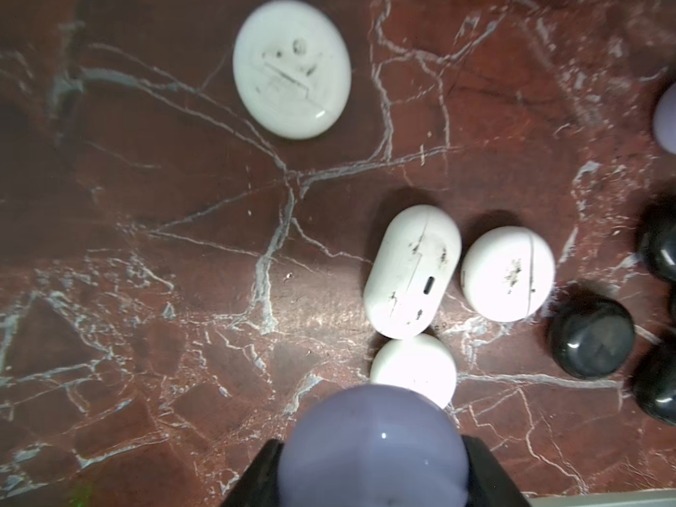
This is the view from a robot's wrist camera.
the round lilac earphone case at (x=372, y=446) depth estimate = 7.3 cm.
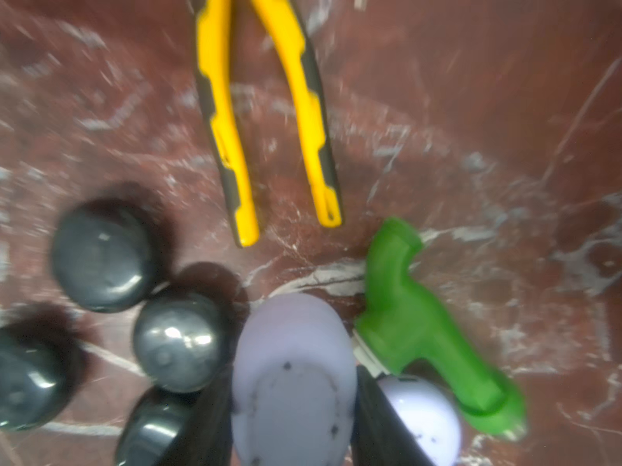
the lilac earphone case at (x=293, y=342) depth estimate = 8.2 cm.
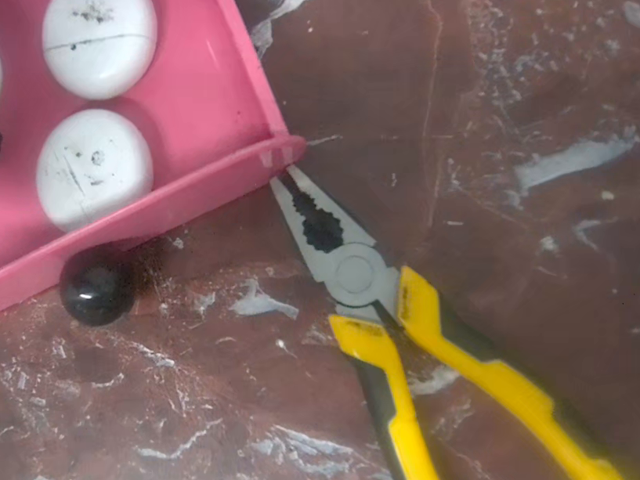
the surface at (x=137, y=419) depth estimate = 20.7 cm.
